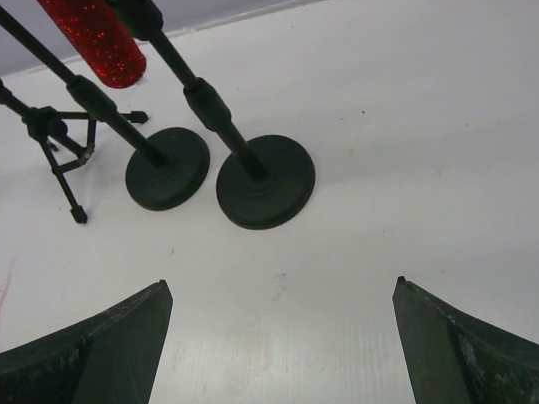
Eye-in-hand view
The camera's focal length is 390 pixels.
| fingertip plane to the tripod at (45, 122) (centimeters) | 30.8 |
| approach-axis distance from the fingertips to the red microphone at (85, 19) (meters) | 0.187 |
